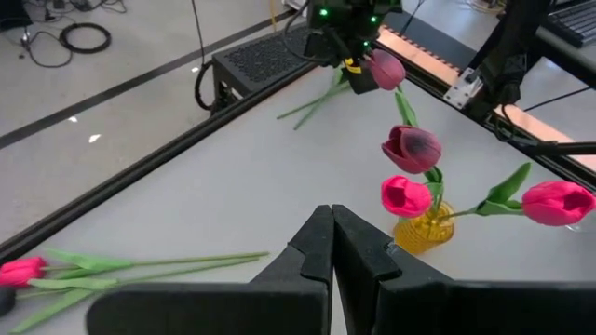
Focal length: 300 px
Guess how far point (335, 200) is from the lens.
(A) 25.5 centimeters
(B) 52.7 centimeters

B

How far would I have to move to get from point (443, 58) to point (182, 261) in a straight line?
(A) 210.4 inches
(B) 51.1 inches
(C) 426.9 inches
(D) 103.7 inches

D

